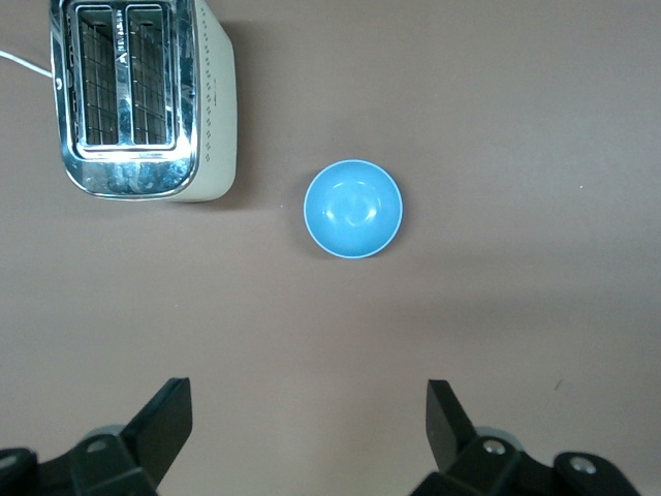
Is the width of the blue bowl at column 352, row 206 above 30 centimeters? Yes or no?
no
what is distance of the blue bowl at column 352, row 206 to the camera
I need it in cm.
Looks like 57.8 centimeters.
